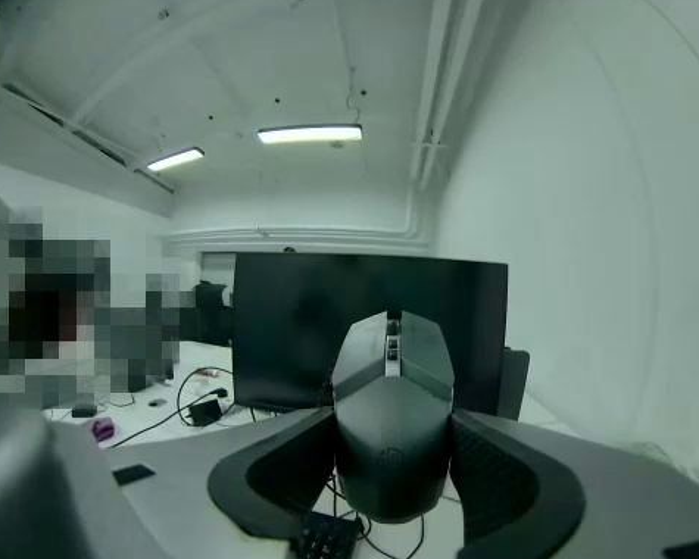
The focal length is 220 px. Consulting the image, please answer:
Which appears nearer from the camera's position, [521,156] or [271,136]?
[521,156]

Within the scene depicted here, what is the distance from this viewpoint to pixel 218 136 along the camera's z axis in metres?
3.057

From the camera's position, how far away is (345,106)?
2.452m

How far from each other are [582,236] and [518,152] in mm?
721

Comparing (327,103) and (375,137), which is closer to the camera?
(327,103)

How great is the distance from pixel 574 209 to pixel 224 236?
4.721 meters

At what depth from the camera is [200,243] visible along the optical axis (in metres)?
4.433

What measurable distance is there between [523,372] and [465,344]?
26.2 centimetres

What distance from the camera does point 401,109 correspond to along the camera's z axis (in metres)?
2.333

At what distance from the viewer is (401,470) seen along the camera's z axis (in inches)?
2.54

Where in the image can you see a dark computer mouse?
[393,403]

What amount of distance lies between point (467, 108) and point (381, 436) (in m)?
2.822

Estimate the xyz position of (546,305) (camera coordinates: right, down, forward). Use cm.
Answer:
(80.4, 8.7, 69.3)

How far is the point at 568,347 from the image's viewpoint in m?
0.523

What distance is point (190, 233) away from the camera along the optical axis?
4.159 meters

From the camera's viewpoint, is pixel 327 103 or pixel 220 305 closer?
pixel 220 305

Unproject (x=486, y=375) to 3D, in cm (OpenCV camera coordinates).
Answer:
(28.5, 20.1, 38.3)

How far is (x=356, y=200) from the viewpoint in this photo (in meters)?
3.534
